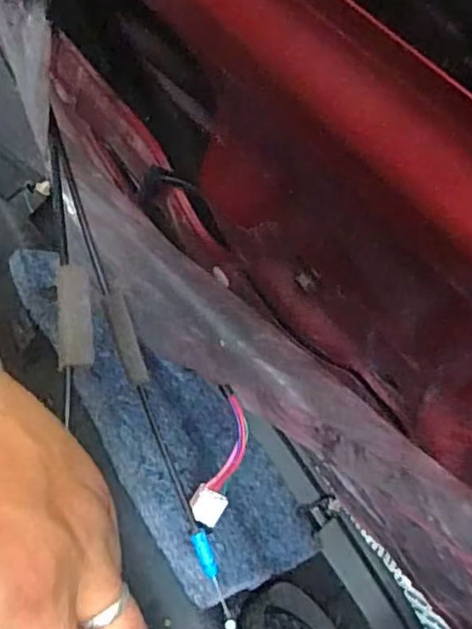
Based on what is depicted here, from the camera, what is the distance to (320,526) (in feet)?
2.43

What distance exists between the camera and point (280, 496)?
2.377ft

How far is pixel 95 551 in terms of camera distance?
8.15 inches

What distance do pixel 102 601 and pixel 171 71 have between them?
0.52m

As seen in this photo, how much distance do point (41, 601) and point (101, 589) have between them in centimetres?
2.9

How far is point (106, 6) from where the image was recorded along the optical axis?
54.9 cm

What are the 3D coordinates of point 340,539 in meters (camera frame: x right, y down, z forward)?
(0.122, 0.261, 0.731)

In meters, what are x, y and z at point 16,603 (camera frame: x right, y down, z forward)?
(-0.061, 0.081, 0.176)

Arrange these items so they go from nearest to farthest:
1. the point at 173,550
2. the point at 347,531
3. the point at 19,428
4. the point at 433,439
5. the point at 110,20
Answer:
the point at 19,428
the point at 433,439
the point at 173,550
the point at 110,20
the point at 347,531

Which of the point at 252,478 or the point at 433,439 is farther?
the point at 252,478

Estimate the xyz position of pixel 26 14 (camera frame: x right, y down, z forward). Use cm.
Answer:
(-10.3, -14.7, 28.8)

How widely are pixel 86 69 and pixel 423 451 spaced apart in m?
0.34

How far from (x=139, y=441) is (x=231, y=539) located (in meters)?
0.10

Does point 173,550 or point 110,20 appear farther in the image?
point 110,20

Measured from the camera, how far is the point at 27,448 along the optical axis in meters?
0.21

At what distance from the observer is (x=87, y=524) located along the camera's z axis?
0.21 meters

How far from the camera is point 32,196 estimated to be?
0.67 meters

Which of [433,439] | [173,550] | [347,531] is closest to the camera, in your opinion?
[433,439]

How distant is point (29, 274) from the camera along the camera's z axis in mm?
552

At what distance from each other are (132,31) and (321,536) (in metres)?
0.59

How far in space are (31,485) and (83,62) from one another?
0.32 metres

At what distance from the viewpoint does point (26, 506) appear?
193 mm
